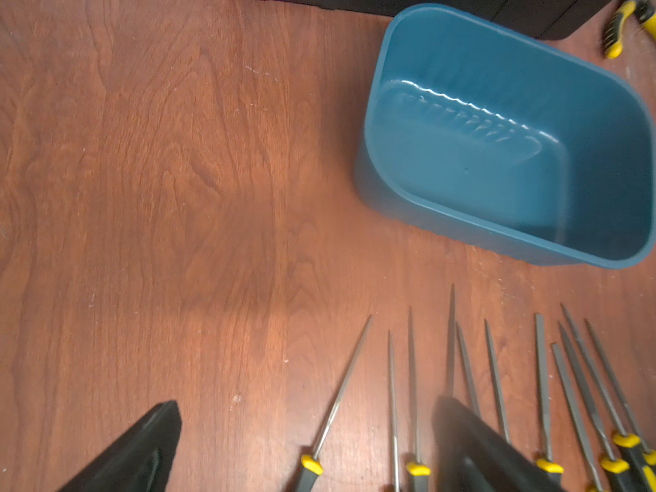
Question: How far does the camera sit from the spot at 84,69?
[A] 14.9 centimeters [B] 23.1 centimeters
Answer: [B]

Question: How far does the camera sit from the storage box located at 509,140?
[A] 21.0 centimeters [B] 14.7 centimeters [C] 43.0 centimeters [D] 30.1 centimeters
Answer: [D]

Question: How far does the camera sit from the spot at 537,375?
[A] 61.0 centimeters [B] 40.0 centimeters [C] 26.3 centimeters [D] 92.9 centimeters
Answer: [C]

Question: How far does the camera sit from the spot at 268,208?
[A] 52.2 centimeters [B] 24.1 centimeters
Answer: [B]

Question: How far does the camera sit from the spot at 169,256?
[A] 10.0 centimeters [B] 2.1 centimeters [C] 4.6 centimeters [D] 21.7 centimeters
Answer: [D]

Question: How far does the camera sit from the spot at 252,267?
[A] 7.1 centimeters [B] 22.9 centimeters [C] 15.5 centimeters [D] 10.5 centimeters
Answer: [B]

